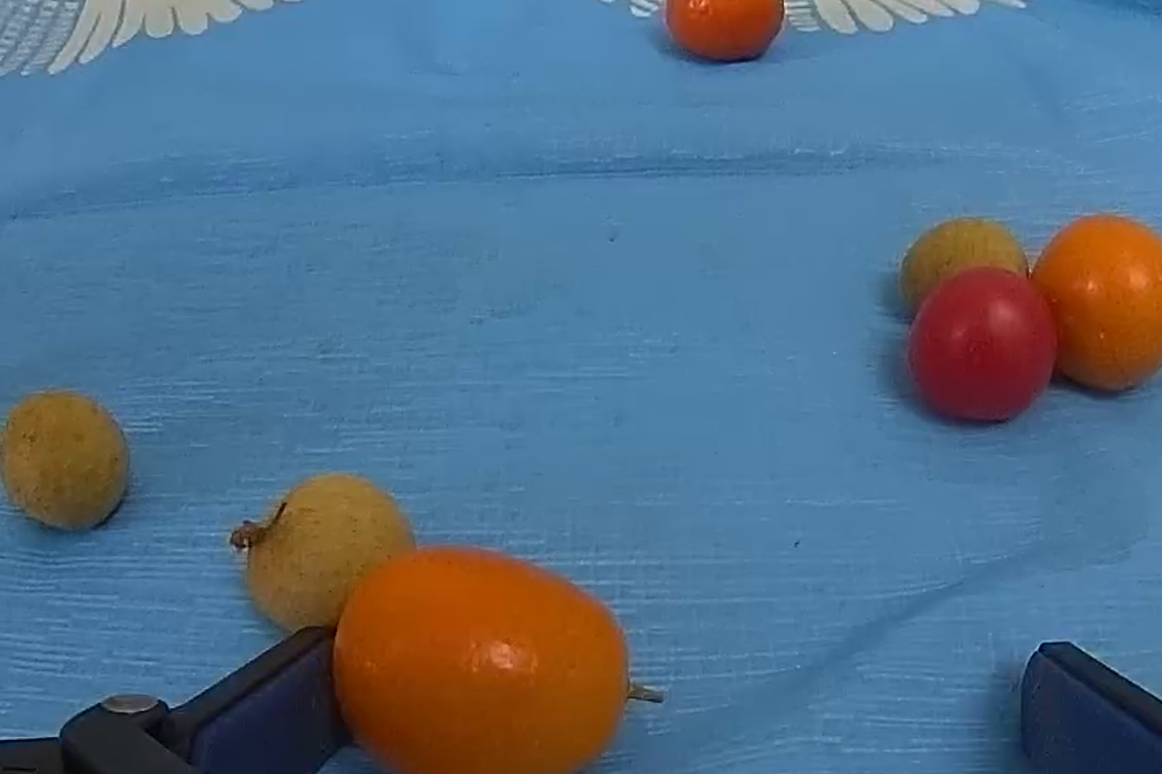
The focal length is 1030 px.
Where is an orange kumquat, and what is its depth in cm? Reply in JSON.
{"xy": [484, 673], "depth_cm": 12.3}
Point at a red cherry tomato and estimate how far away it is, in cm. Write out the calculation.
Pixel: (980, 344)
Edge pixels: (981, 267), (981, 423)
Apparent size = 423 - 267 = 156 px
Real size ≈ 3.1 cm
Distance from the camera = focal length * real size / apparent size = 1030 * 3.1 / 156 = 20.5 cm
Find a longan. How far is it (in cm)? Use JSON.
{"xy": [957, 255], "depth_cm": 21.6}
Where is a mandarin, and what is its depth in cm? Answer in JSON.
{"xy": [724, 8], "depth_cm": 30.6}
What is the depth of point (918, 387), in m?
0.203
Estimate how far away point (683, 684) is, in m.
0.148
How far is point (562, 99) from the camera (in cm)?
28.9
